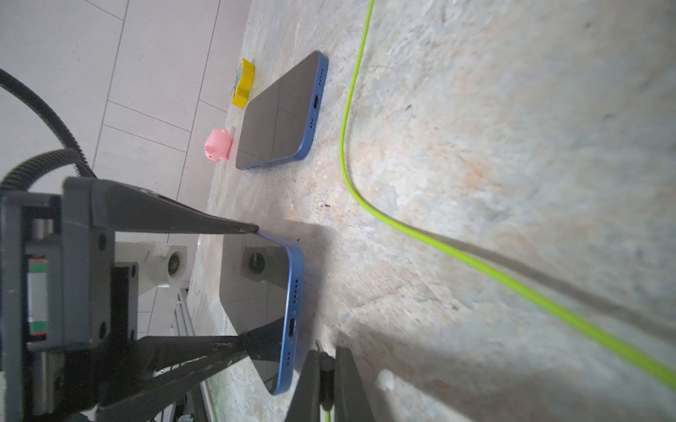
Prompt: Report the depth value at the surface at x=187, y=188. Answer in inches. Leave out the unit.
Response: 18.4

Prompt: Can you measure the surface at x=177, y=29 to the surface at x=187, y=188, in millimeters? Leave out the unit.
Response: 265

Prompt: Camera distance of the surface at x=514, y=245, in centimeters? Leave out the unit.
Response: 6.4

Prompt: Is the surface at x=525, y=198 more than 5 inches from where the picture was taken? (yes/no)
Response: No

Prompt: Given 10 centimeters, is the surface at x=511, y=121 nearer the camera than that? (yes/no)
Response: Yes

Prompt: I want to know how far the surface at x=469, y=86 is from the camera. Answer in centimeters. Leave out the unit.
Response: 8.2

